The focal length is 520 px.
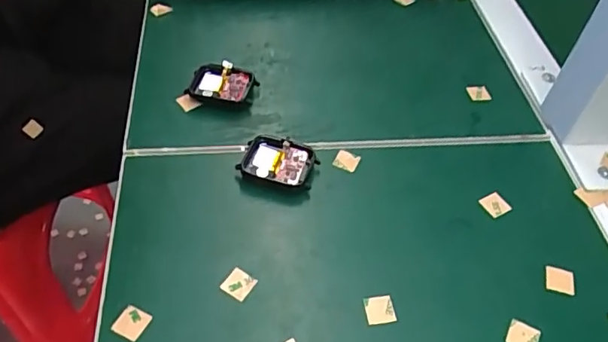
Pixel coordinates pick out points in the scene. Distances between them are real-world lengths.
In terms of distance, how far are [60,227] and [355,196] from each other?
3.123 feet

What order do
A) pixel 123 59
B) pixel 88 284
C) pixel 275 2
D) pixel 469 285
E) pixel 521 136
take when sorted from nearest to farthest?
pixel 469 285, pixel 521 136, pixel 275 2, pixel 123 59, pixel 88 284

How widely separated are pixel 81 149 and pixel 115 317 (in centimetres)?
35.9

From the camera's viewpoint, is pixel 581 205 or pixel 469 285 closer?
pixel 469 285

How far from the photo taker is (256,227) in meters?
0.31

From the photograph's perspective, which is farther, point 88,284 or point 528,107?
point 88,284

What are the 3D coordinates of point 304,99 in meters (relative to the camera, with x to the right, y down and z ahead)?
(0.000, -0.052, 0.377)

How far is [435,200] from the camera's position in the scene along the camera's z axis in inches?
13.17

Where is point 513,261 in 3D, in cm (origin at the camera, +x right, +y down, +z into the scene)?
(12.4, 5.4, 30.9)

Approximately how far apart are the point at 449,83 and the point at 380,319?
0.692ft

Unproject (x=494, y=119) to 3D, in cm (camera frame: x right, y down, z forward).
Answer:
(14.1, -3.8, 38.3)

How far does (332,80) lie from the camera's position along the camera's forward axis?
1.284 ft

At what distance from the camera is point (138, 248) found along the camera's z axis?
296 mm

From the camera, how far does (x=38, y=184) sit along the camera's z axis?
596mm

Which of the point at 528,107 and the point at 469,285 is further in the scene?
the point at 528,107

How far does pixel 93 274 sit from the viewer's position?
104.8 cm

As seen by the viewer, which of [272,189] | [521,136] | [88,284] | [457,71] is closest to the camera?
[272,189]

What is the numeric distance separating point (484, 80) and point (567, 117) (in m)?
0.07

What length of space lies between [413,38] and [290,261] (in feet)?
0.83

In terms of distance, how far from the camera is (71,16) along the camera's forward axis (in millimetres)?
601

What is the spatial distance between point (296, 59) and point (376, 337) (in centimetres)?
22.3

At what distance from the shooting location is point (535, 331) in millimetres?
278

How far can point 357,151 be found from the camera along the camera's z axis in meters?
0.35
